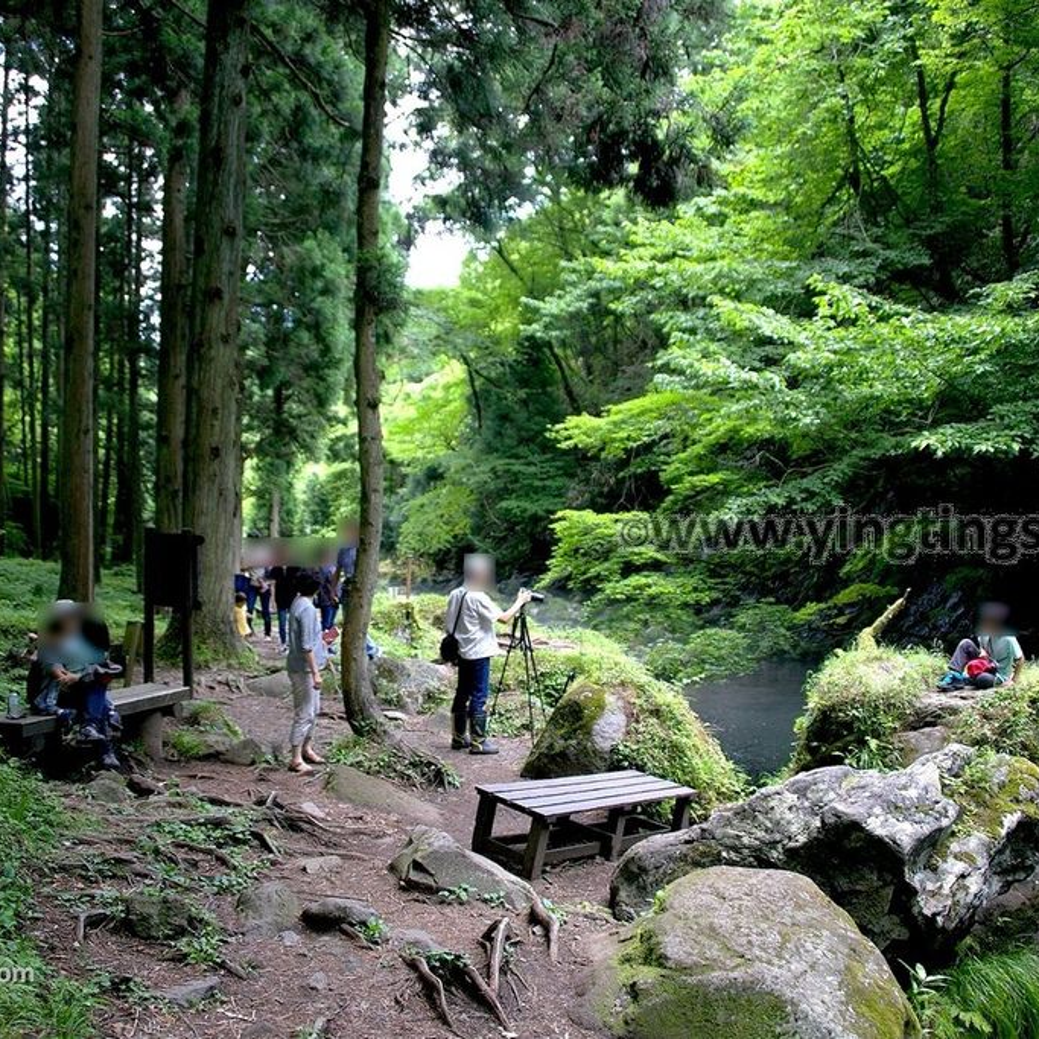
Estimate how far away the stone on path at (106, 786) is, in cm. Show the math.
Opposite edges: (88, 793), (131, 793)
Actual span ≈ 26.9 cm
Span in pixels = 131 − 88 = 43 px
Focal length ≈ 880 px
Distance = focal length × actual span / span in pixels = 880 × 26.9 / 43 = 550.5 cm
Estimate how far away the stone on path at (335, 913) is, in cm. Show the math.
Opposite edges: (300, 918), (375, 911)
Actual span ≈ 37.1 cm
Span in pixels = √((375 − 300)² + (918 − 911)²) = 75 px
Distance = focal length × actual span / span in pixels = 880 × 37.1 / 75 = 435.3 cm
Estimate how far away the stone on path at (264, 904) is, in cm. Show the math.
Opposite edges: (235, 907), (301, 908)
Actual span ≈ 32.5 cm
Span in pixels = √((301 − 235)² + (908 − 907)²) = 66 px
Distance = focal length × actual span / span in pixels = 880 × 32.5 / 66 = 433.3 cm
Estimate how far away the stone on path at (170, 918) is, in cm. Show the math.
Opposite edges: (122, 913), (208, 920)
Actual span ≈ 38.8 cm
Span in pixels = √((208 − 122)² + (920 − 913)²) = 86 px
Distance = focal length × actual span / span in pixels = 880 × 38.8 / 86 = 397.0 cm
